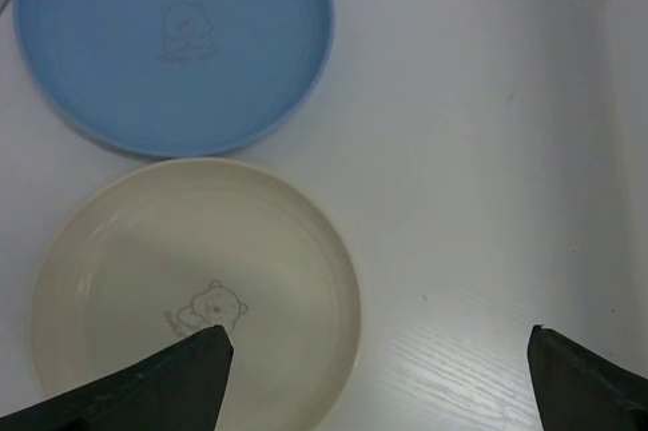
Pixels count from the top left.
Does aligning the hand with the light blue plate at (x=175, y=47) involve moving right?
No.
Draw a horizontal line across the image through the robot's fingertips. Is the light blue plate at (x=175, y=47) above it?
Yes.
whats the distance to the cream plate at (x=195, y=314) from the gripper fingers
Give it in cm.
About 22.4 centimeters.
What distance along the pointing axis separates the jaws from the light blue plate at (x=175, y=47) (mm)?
About 268 millimeters.
